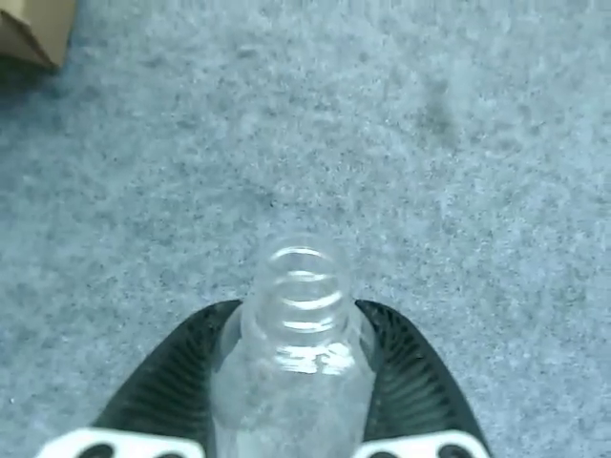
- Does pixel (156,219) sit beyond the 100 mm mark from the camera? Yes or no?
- Yes.
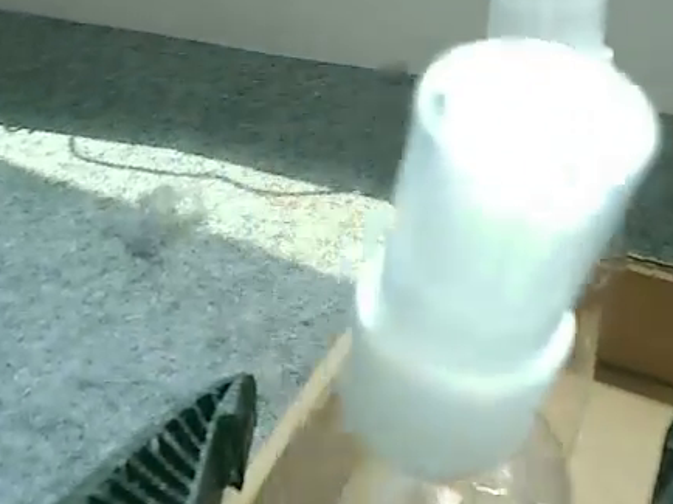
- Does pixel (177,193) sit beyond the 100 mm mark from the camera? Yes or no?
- Yes.
